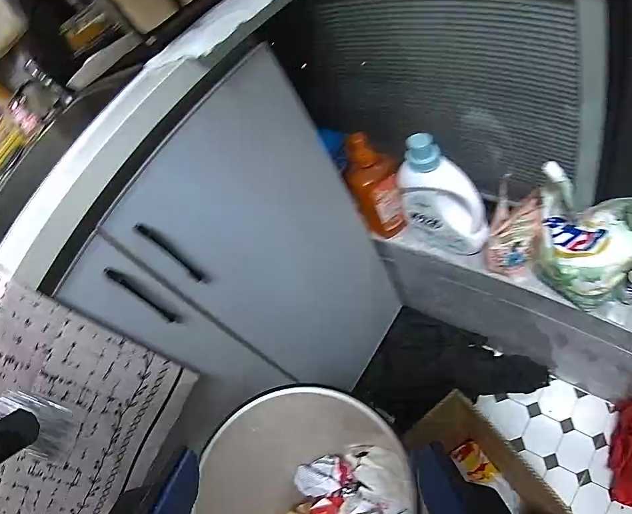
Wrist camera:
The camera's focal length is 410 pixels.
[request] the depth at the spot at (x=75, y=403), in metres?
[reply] 0.392 metres
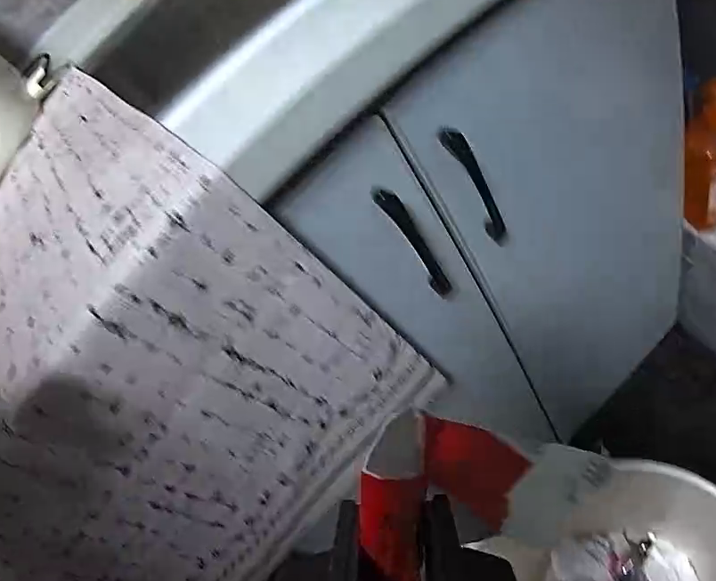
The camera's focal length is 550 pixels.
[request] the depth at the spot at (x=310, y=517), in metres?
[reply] 0.461 metres
